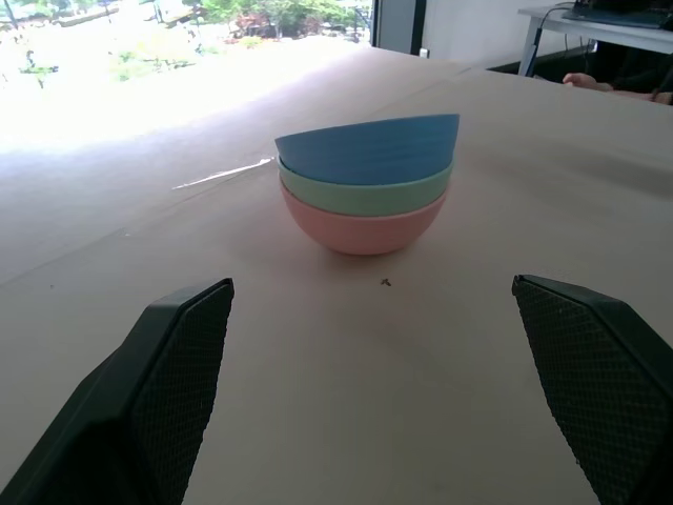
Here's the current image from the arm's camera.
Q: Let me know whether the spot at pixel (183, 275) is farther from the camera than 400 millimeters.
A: No.
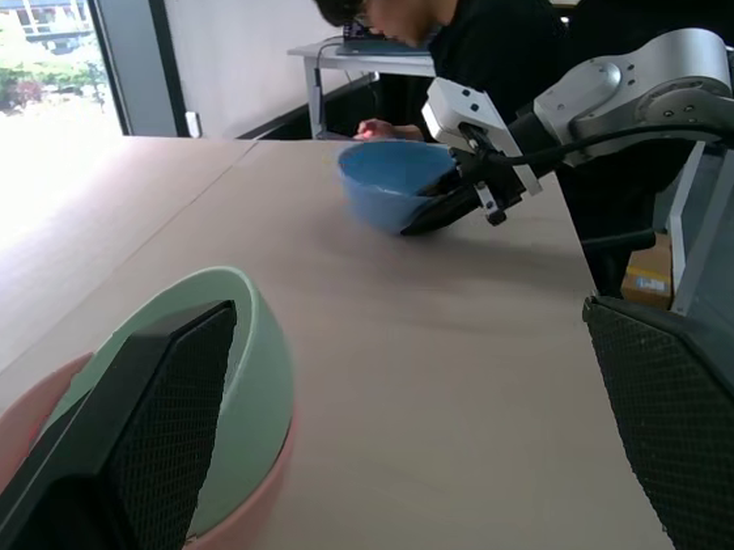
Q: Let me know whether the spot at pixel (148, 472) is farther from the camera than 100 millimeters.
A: No.
